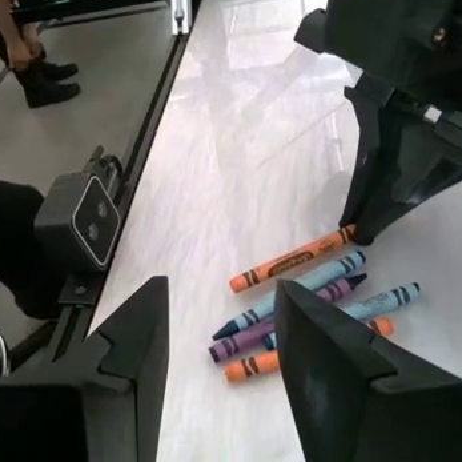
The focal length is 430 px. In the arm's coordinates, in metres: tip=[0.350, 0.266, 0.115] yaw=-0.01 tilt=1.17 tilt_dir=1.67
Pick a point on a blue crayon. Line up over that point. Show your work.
Blue crayon: at (342, 266)
Going straight down, the gripper lands at: (270, 448)
Gap right in the picture ≈ 0.051 m
Gap up in the picture ≈ 0.085 m
Picture right, in the arm's axes = (cos(yaw), sin(yaw)) = (cos(-0.01), sin(-0.01)) = (1.000, -0.010)
Picture up, in the arm's axes = (-sin(yaw), cos(yaw)) = (0.010, 1.000)
Move = gap right × picture right + gap up × picture up = 0.051 × (1.000, -0.010) + 0.085 × (0.010, 1.000) = (0.052, 0.084) m
Target = tip + move = (0.350, 0.266) + (0.052, 0.084) = (0.402, 0.350) m
Distance to move = √(0.052² + 0.084²) = 0.099 m
Lined up already (within 0.02 m)? 0.099 ≥ 0.02, so no
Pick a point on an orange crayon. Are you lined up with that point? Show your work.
Orange crayon: at (318, 248)
Going straight down, the gripper lands at: (270, 448)
Gap right in the picture ≈ 0.042 m
Gap up in the picture ≈ 0.098 m
Picture right, in the arm's axes = (cos(yaw), sin(yaw)) = (cos(-0.01), sin(-0.01)) = (1.000, -0.010)
Picture up, in the arm's axes = (-sin(yaw), cos(yaw)) = (0.010, 1.000)
Move = gap right × picture right + gap up × picture up = 0.042 × (1.000, -0.010) + 0.098 × (0.010, 1.000) = (0.043, 0.098) m
Target = tip + move = (0.350, 0.266) + (0.043, 0.098) = (0.393, 0.364) m
Distance to move = √(0.043² + 0.098²) = 0.107 m
Lined up (within 0.02 m)? 0.107 ≥ 0.02, so no
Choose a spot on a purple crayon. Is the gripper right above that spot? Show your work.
Purple crayon: at (242, 341)
Going straight down, the gripper lands at: (270, 448)
Gap right in the picture ≈ -0.006 m
Gap up in the picture ≈ 0.050 m
Picture right, in the arm's axes = (cos(yaw), sin(yaw)) = (cos(-0.01), sin(-0.01)) = (1.000, -0.010)
Picture up, in the arm's axes = (-sin(yaw), cos(yaw)) = (0.010, 1.000)
Move = gap right × picture right + gap up × picture up = -0.006 × (1.000, -0.010) + 0.050 × (0.010, 1.000) = (-0.005, 0.050) m
Target = tip + move = (0.350, 0.266) + (-0.005, 0.050) = (0.345, 0.316) m
Distance to move = √((-0.005)² + 0.050²) = 0.050 m
Lined up (within 0.02 m)? 0.050 ≥ 0.02, so no
